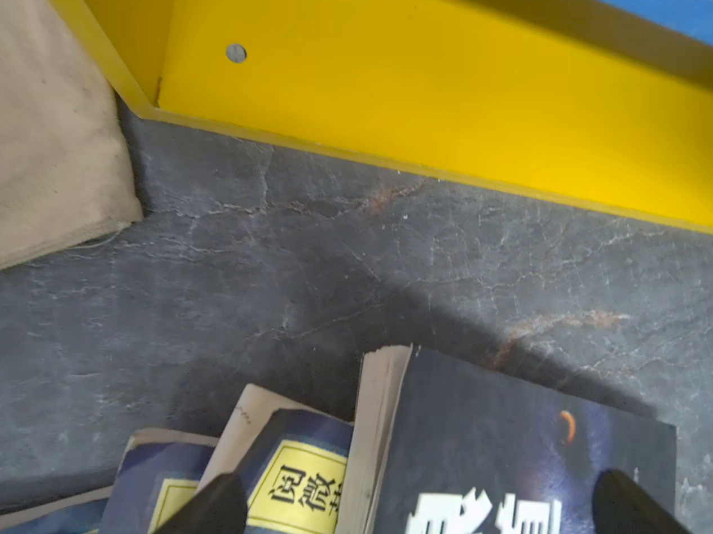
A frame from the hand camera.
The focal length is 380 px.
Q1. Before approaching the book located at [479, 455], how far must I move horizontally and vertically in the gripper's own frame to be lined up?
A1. 3.1 centimetres right, then 5.2 centimetres down

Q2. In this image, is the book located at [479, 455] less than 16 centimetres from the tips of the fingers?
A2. yes

